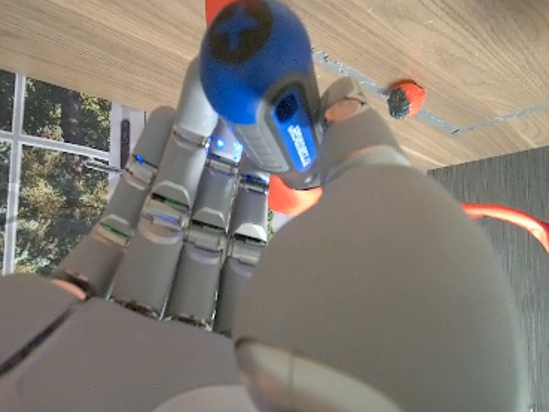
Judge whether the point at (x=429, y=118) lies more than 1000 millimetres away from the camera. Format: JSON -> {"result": false}
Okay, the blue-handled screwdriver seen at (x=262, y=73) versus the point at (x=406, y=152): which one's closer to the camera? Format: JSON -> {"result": "blue-handled screwdriver seen at (x=262, y=73)"}
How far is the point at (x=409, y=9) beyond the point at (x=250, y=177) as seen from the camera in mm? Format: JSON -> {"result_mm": 222}
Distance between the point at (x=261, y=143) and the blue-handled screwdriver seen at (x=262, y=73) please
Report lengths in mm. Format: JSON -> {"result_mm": 22}
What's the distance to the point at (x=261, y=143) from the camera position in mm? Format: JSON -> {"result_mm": 105}
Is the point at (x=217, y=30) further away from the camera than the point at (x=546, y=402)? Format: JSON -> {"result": false}
